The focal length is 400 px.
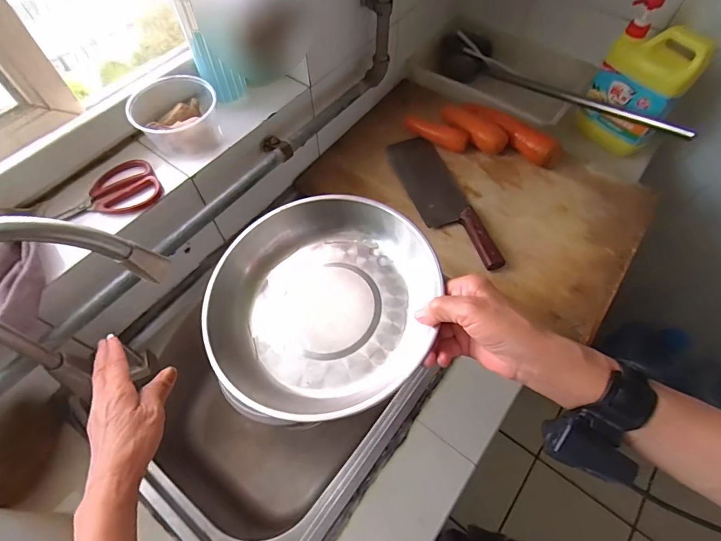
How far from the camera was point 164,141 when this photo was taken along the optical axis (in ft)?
1.83

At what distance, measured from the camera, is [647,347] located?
4.051 feet

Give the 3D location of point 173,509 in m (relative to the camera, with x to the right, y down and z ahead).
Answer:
(-0.237, 0.304, 0.506)

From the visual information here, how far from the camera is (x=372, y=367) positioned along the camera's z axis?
39.5 cm

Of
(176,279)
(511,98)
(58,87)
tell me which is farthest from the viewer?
(511,98)

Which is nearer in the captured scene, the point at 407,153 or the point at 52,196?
the point at 52,196

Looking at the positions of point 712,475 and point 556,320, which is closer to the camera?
point 712,475

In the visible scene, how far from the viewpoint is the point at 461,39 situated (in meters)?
0.87

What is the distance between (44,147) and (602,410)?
698 mm

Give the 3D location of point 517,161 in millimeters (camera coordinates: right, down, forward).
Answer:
(295, -205, 746)

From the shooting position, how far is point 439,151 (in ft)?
2.57

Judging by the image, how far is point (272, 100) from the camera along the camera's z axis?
0.64m

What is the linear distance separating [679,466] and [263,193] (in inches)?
26.03

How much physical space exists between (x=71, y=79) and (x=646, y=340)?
4.940ft

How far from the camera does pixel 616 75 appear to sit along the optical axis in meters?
0.71

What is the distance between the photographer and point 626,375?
1.034 ft

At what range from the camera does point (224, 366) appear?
393 mm

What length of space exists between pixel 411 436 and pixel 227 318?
12.28 inches

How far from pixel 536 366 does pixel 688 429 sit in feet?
0.38

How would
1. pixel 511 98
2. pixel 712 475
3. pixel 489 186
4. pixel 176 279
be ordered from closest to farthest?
pixel 712 475, pixel 176 279, pixel 489 186, pixel 511 98

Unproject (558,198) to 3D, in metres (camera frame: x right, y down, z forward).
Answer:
(0.351, -0.128, 0.705)
